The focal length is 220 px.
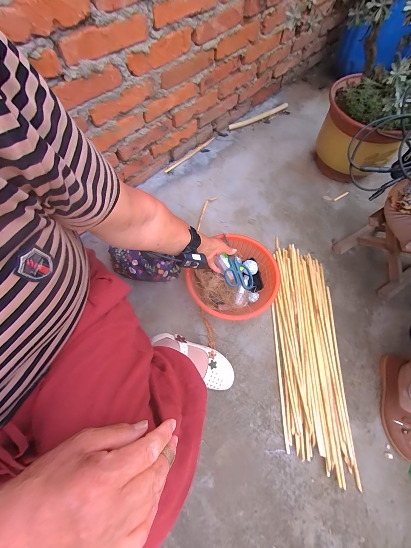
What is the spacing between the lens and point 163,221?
0.41 metres

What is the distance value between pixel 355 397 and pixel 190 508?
0.50m

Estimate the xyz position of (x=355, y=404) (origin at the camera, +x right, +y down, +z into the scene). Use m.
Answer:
(0.410, 0.357, 0.613)

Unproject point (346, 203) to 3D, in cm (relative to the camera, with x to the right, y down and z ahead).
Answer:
(57.6, -28.6, 91.3)

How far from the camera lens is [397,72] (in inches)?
23.23

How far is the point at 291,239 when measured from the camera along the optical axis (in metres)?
0.83

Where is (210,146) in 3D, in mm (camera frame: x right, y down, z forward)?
(24, -581, 1022)

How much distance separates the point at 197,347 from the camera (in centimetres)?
62.2

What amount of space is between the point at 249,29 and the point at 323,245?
2.738ft

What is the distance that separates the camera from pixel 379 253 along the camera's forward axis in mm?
795

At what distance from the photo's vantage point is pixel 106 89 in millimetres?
605

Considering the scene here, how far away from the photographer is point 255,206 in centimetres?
87.9

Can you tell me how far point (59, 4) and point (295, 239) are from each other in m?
0.84

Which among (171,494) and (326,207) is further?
(326,207)

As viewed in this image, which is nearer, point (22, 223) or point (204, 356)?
point (22, 223)

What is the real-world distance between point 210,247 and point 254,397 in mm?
423

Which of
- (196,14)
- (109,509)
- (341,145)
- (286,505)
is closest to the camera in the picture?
(109,509)

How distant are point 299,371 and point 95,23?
0.98 meters

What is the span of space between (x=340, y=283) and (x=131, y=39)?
920mm

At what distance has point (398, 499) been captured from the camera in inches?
20.84

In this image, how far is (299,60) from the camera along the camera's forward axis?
46.48 inches

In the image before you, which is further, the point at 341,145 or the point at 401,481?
the point at 341,145

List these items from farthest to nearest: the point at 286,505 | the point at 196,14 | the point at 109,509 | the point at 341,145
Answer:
the point at 341,145, the point at 196,14, the point at 286,505, the point at 109,509
